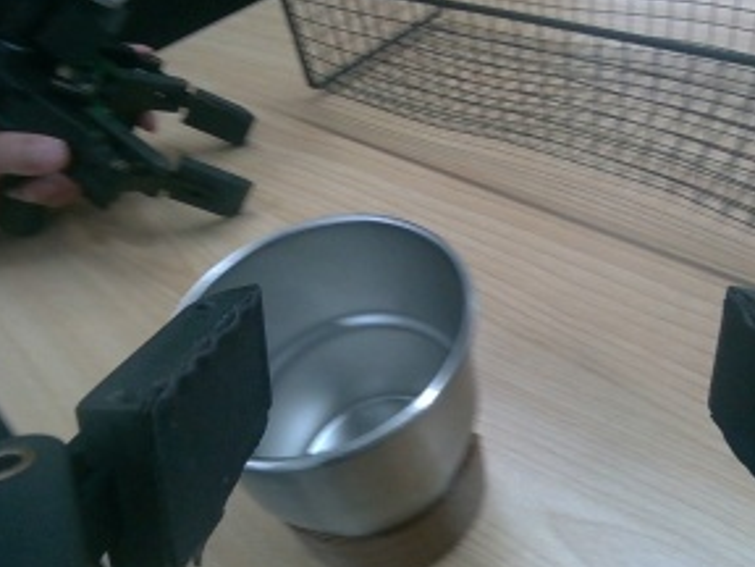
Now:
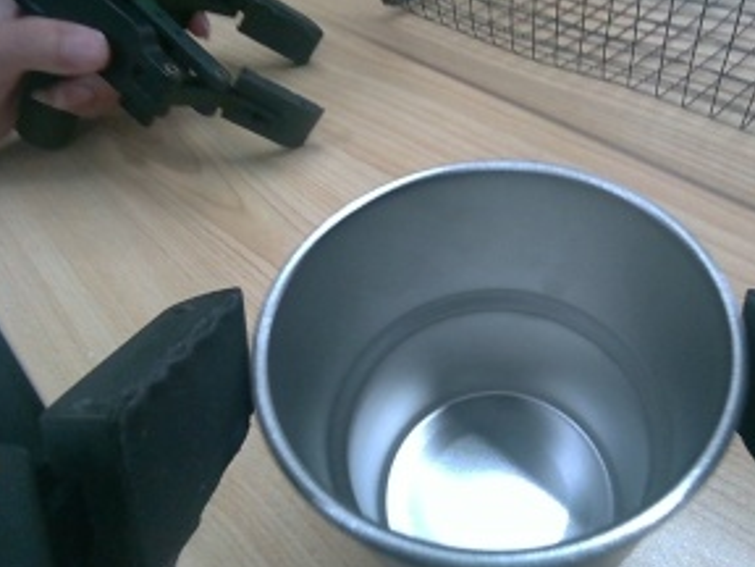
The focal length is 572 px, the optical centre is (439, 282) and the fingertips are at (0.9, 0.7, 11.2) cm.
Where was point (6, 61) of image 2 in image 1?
out of view
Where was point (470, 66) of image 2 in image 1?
[382, 135]
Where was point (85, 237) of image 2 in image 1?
[56, 307]
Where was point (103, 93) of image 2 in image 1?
[65, 186]
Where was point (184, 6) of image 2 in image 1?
[133, 108]
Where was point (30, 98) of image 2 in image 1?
[4, 196]
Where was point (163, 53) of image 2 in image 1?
[112, 151]
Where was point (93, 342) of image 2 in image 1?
[64, 391]
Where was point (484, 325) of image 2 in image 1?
[371, 341]
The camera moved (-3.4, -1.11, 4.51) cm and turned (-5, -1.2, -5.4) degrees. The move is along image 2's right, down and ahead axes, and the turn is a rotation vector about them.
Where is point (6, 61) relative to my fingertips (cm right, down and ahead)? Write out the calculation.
In image 1: out of view, so can't triangulate
Depth ~ 22.1 cm
Right of the camera ~ -16.9 cm
Down from the camera ~ -8.6 cm
Offset = (right, down, depth) - fingertips = (-16.9, -8.6, 22.1) - (0.9, 0.7, 11.2) = (-17.8, -9.3, 10.9) cm
Between the fingers? no
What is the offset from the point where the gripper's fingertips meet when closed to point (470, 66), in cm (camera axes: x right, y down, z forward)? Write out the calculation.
In image 1: (382, 135)
Lens distortion: small
With the camera's turn undone = (382, 135) rotated by (5, 1.2, 5.4) degrees = (410, 76)
Disparity in x = 410 - 470 = -60 px
Pixels from centre = 410 - 439 = -29 px
Depth = (focal length * move right - pixels from centre * move ahead) / disparity = (572 * (-3.4) - (-29) * 4.51) / (-60) = (-1944.8 - (-130.79)) / (-60) = -1814.01 / (-60) = 30.2 cm
Right of the camera = (x - centre x) * depth / focal length = (470 - 439) * 30.2 / 572 = 1.6 cm
Down from the camera = (y - centre y) * depth / focal length = (66 - 282) * 30.2 / 572 = -11.4 cm
Offset = (right, down, depth) - fingertips = (1.6, -11.4, 30.2) - (0.9, 0.7, 11.2) = (0.7, -12.1, 19.0) cm
Between the fingers? no
